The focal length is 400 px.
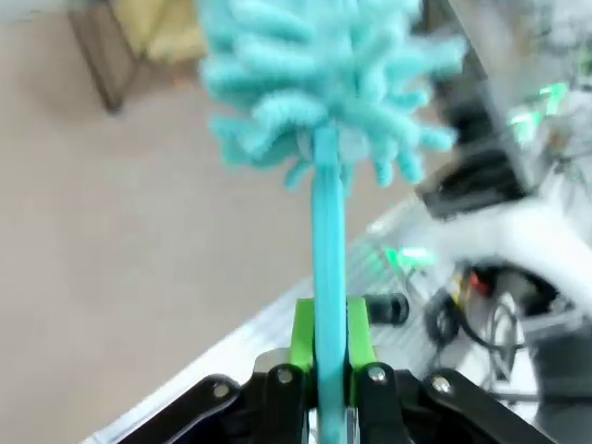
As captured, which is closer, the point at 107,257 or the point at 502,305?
the point at 107,257

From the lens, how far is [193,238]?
0.578 m

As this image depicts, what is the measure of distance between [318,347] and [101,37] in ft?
2.023

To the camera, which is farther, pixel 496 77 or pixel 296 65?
pixel 496 77

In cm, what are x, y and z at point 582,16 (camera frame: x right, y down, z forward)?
(233.6, -163.8, 228.4)

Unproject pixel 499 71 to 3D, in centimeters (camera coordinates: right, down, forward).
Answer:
(100.1, -73.0, 167.1)

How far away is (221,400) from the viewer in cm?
9.6

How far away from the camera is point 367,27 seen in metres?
0.110

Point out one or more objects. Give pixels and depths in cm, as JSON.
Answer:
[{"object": "turquoise fluffy duster", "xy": [311, 61], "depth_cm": 11.4}]

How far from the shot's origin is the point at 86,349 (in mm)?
461

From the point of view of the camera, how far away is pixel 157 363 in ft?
1.688

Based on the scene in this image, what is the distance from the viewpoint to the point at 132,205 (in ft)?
1.747

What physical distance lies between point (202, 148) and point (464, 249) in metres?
0.661

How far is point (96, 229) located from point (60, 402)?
24.7cm

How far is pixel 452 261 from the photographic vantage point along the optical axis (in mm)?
963

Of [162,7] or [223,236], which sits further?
[223,236]

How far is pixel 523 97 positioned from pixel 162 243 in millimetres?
2172

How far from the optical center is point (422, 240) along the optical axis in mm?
989
